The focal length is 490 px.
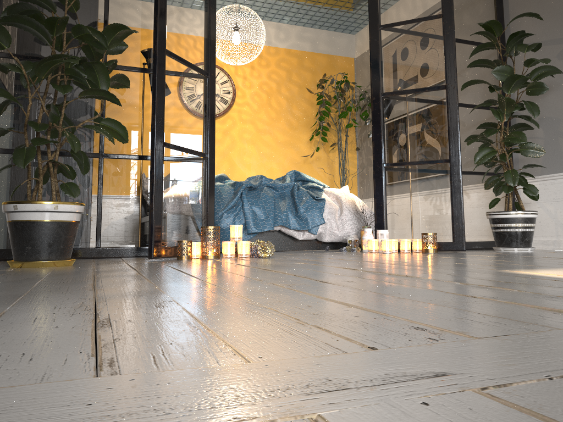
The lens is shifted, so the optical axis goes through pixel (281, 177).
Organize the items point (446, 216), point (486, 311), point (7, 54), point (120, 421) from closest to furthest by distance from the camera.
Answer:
1. point (120, 421)
2. point (486, 311)
3. point (7, 54)
4. point (446, 216)

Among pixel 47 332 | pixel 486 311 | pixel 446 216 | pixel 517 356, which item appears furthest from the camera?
pixel 446 216

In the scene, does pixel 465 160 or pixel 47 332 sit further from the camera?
pixel 465 160

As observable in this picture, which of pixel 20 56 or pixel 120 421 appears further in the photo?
pixel 20 56

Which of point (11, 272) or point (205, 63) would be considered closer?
point (11, 272)

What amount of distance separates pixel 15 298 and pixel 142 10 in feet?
8.41

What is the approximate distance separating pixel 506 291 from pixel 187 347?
86 cm

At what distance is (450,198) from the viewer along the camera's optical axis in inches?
138

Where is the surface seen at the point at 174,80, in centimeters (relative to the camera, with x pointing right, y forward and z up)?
(-64, 293, 59)

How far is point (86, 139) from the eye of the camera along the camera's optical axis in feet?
9.91

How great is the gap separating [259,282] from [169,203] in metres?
1.51

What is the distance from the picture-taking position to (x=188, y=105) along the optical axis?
305cm

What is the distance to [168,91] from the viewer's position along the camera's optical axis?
2866 mm

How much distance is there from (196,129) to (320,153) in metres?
3.61

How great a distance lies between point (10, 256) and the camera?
279 centimetres

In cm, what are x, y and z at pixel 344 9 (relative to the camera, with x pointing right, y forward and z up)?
(80, 619, 214)

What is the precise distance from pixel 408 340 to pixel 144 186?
106 inches

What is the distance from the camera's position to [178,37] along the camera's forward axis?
118 inches

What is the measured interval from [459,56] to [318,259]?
8.09ft

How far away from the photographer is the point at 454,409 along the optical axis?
1.27 ft

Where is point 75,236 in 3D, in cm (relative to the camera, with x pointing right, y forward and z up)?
(-99, 233, -28)

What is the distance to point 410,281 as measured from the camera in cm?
142

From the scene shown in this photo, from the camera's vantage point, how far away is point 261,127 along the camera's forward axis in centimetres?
631
